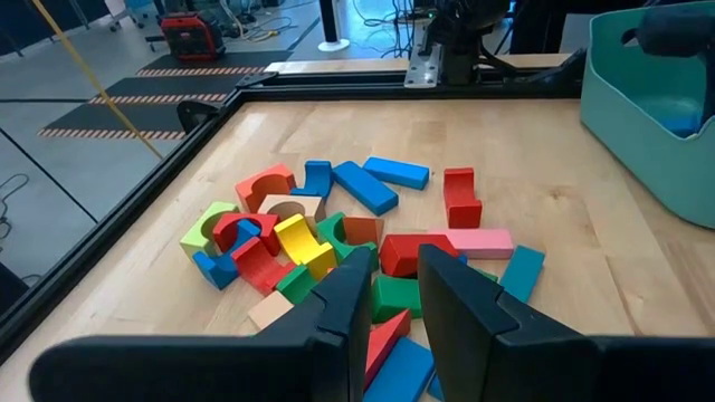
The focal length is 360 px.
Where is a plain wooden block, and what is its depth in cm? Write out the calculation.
Location: (274, 306)
Endpoints: (254, 321), (284, 298)
Apparent span = sqrt((284 - 254)**2 + (321 - 298)**2) = 38 px
True span ~ 2.7 cm
Depth = focal length * true span / apparent span = 360 * 2.7 / 38 = 25.6 cm
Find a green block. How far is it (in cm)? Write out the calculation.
Location: (294, 286)
Endpoints: (285, 296), (308, 273)
Apparent span = sqrt((308 - 285)**2 + (296 - 273)**2) = 33 px
True span ~ 2.6 cm
Depth = focal length * true span / apparent span = 360 * 2.6 / 33 = 28.4 cm
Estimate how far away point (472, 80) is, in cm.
55.3
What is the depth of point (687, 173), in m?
0.306
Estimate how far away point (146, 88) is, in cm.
319.0
